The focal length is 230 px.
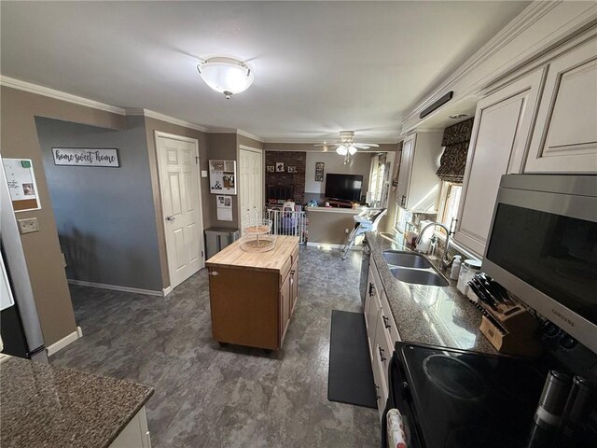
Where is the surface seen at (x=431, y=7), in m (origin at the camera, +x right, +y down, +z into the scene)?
(0.51, -0.83, 0.88)

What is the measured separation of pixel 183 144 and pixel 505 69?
3.49 m

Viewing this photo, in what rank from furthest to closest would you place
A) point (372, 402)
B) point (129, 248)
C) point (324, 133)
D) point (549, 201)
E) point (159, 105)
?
point (324, 133)
point (129, 248)
point (159, 105)
point (372, 402)
point (549, 201)

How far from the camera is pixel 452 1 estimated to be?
0.86 meters

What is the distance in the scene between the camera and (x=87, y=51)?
1.29 metres

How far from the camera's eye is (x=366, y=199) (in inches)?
273

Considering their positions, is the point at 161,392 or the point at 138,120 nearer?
the point at 161,392

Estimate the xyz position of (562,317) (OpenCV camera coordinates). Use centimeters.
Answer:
(79, 28, 69)

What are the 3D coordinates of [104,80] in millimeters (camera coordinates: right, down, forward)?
(-1464, -1078, 1736)

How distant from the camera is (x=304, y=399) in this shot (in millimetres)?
1763

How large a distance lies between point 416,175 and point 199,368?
2772 millimetres

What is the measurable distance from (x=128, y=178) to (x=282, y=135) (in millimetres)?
2812

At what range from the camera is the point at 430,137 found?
7.57ft

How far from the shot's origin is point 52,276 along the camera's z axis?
6.89 ft

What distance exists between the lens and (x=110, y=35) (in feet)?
3.69

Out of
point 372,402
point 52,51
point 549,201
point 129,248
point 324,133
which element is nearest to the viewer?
point 549,201

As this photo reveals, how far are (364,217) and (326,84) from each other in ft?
11.1

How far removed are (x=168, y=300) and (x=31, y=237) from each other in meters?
1.52

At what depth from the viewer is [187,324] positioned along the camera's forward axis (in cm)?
259

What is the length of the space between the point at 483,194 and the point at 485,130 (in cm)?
34

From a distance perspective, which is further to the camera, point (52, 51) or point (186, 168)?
point (186, 168)

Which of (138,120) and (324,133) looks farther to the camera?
(324,133)

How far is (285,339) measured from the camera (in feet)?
7.81
